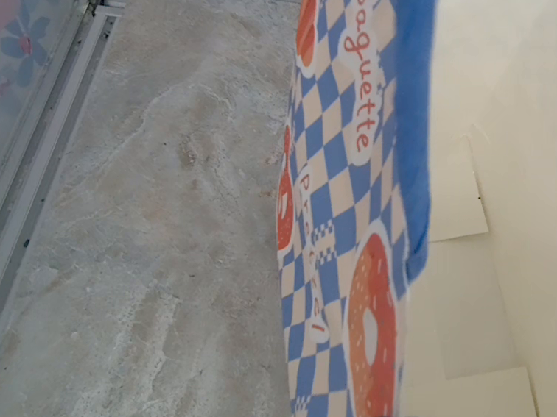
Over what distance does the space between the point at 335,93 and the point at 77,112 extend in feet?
1.208

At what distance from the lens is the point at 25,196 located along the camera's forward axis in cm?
45.3

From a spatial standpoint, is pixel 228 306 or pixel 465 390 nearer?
pixel 465 390

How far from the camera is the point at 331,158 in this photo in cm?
14.9

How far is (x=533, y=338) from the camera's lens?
0.306 m

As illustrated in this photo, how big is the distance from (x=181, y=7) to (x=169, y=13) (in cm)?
1.3

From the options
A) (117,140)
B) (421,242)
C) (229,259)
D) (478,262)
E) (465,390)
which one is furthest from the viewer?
(117,140)

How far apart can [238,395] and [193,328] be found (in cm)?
5.3

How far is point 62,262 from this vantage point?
0.401 m

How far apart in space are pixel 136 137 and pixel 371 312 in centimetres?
35.3

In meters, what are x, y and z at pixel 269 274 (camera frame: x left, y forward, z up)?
(0.002, 0.382, -0.045)

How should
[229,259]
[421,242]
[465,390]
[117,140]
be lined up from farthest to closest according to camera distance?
[117,140] > [229,259] > [465,390] > [421,242]

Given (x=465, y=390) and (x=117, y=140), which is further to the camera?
(x=117, y=140)

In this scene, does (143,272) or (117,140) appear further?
(117,140)

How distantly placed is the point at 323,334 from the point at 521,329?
0.763 ft

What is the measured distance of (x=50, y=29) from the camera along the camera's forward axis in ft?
1.730

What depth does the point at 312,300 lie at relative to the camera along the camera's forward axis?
163 millimetres

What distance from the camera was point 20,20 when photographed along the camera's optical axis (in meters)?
0.484

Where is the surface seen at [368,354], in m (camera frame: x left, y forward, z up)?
(-0.021, 0.115, -0.031)

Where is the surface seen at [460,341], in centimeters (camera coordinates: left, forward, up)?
(-12.7, 33.5, -8.8)

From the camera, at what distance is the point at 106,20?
51.1 centimetres

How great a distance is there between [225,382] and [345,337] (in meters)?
0.243

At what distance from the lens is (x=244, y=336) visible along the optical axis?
0.367 meters
